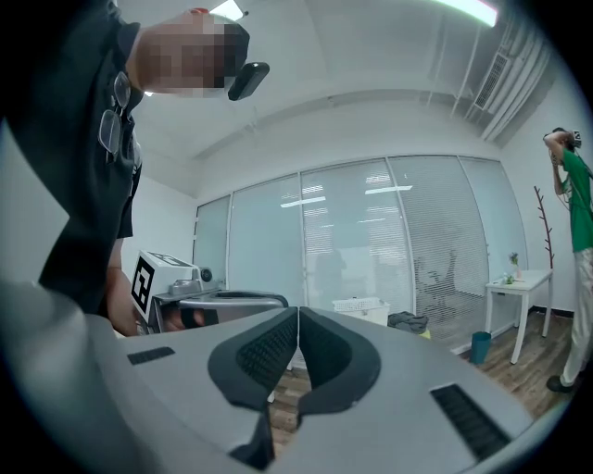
Input: Say the depth of point [291, 139].
Output: 1.82 m, roughly.
Input: Say the depth of point [324, 152].
Output: 1.61 m, roughly.
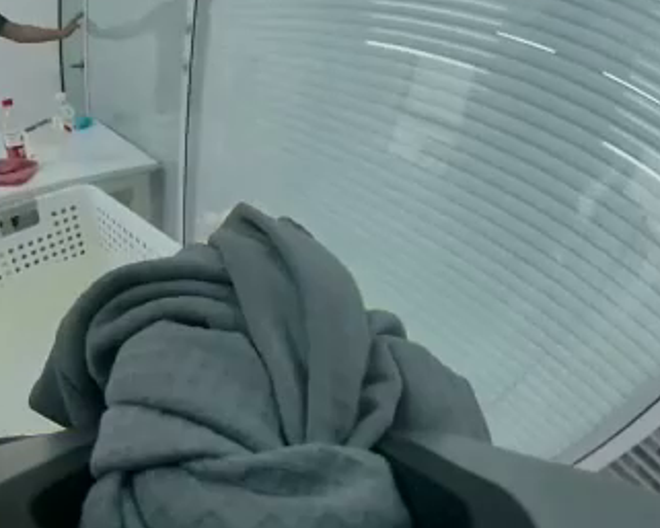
Input: Say the depth of the basket near [31, 253].
Output: 0.31 m, roughly.
Input: Say the depth of point [418, 111].
Output: 0.42 m, roughly.
